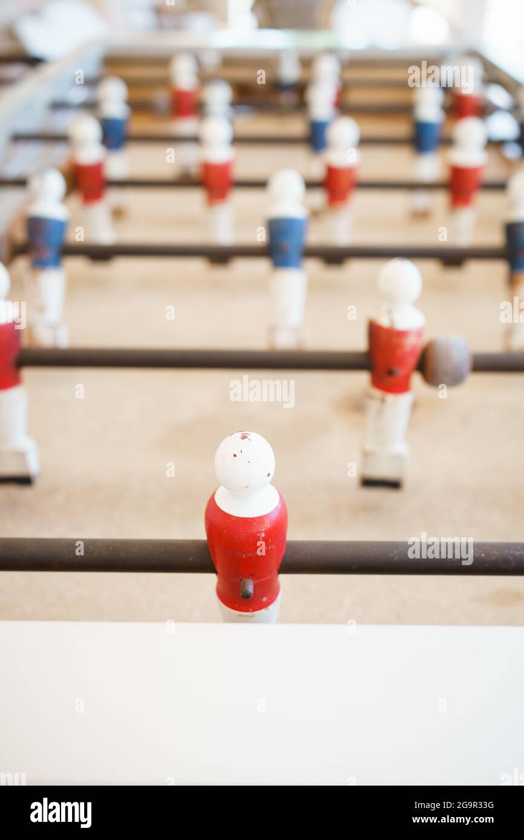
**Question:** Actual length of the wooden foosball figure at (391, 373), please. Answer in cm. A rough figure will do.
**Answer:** About 13 centimetres

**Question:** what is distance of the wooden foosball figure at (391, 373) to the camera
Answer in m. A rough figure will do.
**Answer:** About 0.65 metres

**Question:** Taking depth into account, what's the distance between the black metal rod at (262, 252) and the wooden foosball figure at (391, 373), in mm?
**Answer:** About 174 millimetres

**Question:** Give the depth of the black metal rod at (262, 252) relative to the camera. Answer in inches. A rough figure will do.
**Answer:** About 31 inches

